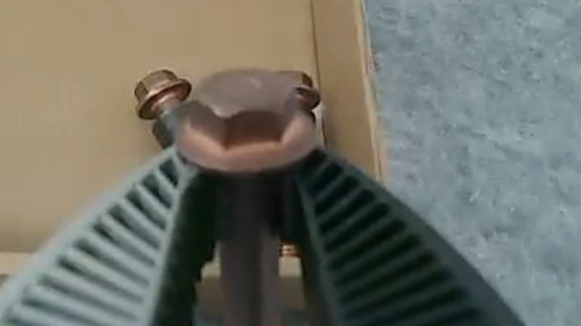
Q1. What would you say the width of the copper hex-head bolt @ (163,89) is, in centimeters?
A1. Around 1.7 cm

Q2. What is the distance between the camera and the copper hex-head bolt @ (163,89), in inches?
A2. Around 9.9 in

